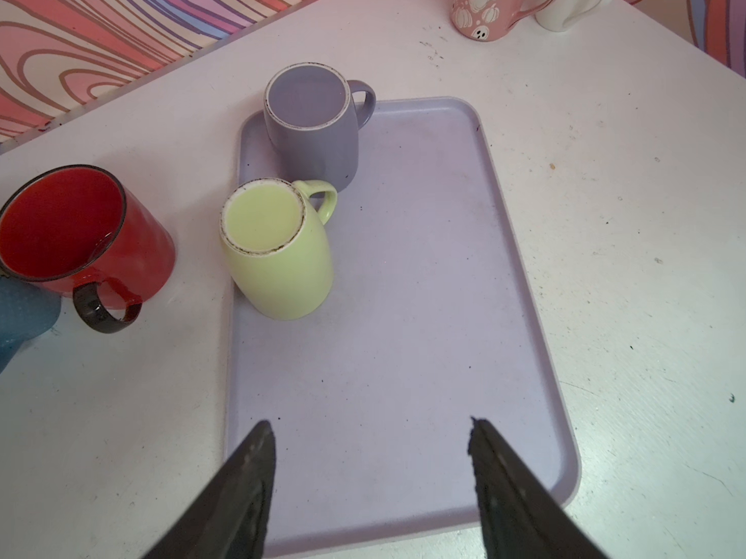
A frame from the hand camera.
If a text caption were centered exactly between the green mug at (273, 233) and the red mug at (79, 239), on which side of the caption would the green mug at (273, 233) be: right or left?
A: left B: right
B
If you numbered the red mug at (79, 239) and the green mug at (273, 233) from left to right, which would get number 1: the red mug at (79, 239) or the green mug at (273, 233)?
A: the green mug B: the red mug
B
